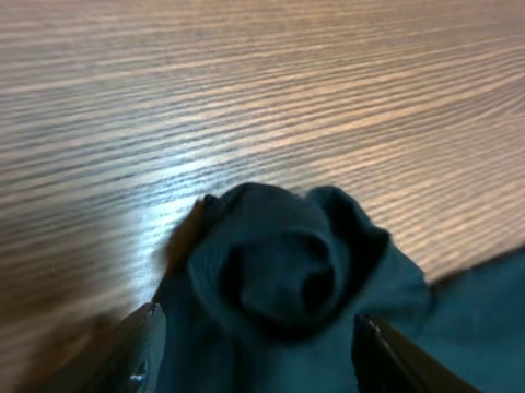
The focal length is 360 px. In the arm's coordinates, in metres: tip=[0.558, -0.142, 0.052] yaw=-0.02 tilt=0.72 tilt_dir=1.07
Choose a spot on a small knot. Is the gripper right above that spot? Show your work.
Small knot: at (271, 262)
Where the gripper would land: (211, 302)
Offset right in the picture ≈ 0.025 m
Offset up in the picture ≈ 0.015 m
Picture right, in the arm's axes = (cos(yaw), sin(yaw)) = (cos(-0.02), sin(-0.02)) = (1.000, -0.020)
Picture up, in the arm's axes = (-sin(yaw), cos(yaw)) = (0.020, 1.000)
Move = offset right · picture right + offset up · picture up = 0.025 · (1.000, -0.020) + 0.015 · (0.020, 1.000) = (0.025, 0.014) m
Target = tip + move = (0.558, -0.142) + (0.025, 0.014) = (0.583, -0.128) m
Distance to move = √(0.025² + 0.014²) = 0.029 m
Lined up (within 0.02 m)? 0.029 ≥ 0.02, so no
